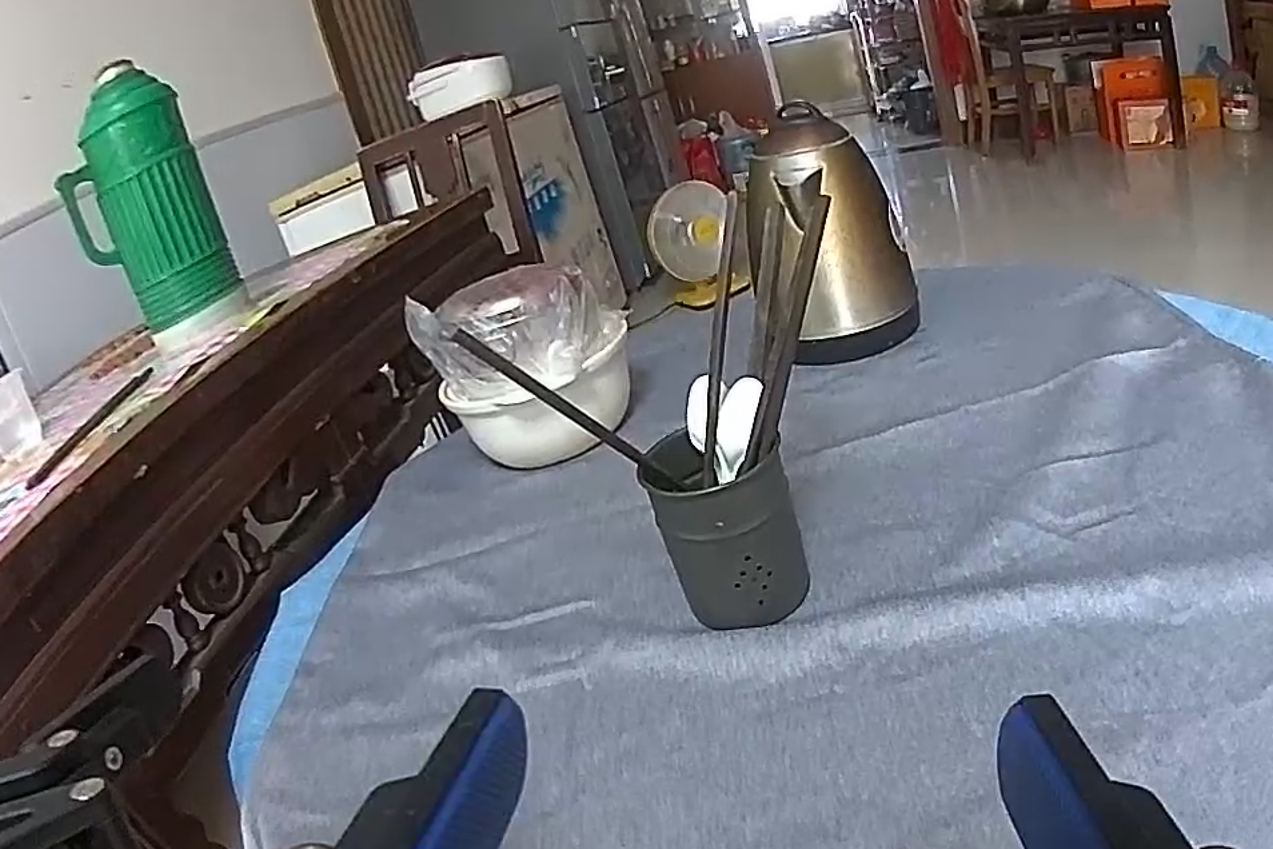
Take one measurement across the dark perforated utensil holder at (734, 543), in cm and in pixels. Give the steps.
Real size ~ 7.3 cm
Edge pixels: (668, 556), (796, 524)
Size in pixels = sqrt((796 - 668)**2 + (556 - 524)**2) = 132 px
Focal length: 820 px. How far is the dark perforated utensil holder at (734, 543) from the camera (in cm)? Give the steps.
Depth = focal length * real size / size in pixels = 820 * 7.3 / 132 = 45.3 cm
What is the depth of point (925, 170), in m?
3.948
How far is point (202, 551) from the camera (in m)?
0.550
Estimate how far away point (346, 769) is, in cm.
43.8
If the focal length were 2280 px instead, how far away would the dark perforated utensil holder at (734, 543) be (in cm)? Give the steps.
Depth = focal length * real size / size in pixels = 2280 * 7.3 / 132 = 126.1 cm
